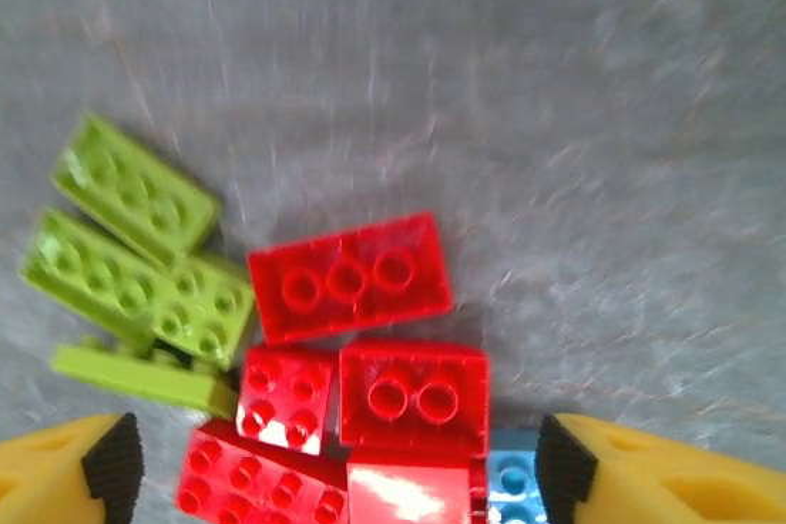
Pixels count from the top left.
Sliding the blue brick seen at (513, 499) over to the uppermost red brick seen at (349, 276) would move it in the image in this vertical direction: up.
The blue brick seen at (513, 499) sits, compared with the uppermost red brick seen at (349, 276), to the right in the photo.
